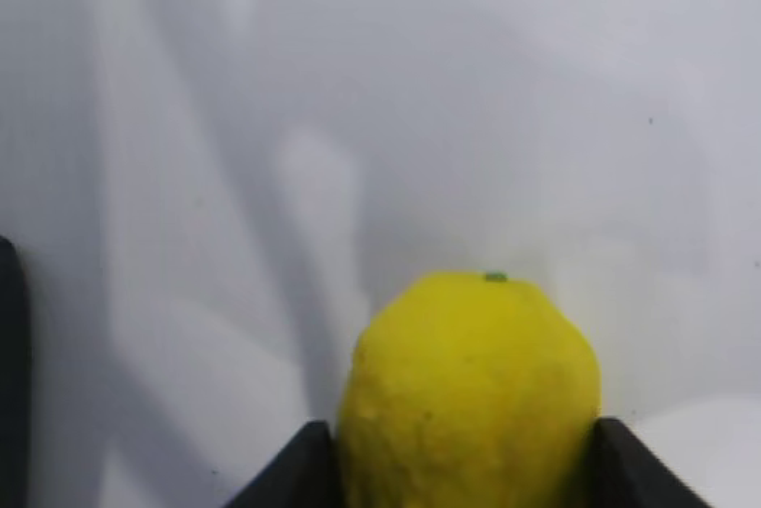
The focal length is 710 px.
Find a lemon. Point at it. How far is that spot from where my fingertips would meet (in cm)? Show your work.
Where the fingertips would meet: pixel (459, 470), depth ≈ 12.1 cm
Lemon: pixel (470, 404), depth ≈ 10.1 cm
Forward = object depth − fingertip depth = 10.1 − 12.1 = -2.0 cm
Right of the fingertips ≈ 0.2 cm
Down from the fingertips ≈ -1.4 cm
Straight-line distance = √(forward² + right² + down²) = √((-2.0)² + 0.2² + (-1.4)²) = 2.4 cm
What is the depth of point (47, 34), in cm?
16.7
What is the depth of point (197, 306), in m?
0.164
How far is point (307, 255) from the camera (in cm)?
15.7
